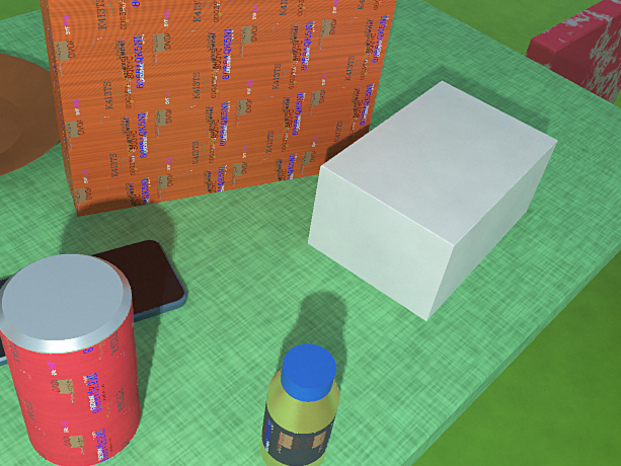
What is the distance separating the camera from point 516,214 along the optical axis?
625 mm

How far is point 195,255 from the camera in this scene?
0.57 metres

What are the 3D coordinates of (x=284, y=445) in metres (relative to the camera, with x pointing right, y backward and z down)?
(-0.015, -0.426, 0.124)

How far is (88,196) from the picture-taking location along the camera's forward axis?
0.58 metres

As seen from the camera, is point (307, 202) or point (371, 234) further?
point (307, 202)

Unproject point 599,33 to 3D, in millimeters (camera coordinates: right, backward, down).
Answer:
(688, -1693, -475)

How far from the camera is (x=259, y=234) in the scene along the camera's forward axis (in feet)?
1.97

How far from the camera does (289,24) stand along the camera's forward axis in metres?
0.54

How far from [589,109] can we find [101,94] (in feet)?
1.78

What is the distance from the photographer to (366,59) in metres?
0.59

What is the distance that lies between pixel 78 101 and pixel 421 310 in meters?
0.29

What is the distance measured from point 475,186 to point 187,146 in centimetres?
22.8

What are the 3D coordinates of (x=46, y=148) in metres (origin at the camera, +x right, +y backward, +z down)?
(-0.219, -0.614, -0.070)

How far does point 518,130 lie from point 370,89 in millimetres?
130

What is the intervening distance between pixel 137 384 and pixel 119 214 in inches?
7.87

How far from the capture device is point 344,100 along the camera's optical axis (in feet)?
2.01

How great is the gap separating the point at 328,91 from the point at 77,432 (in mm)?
329

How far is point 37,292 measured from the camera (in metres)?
0.38

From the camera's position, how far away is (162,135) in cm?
56.5
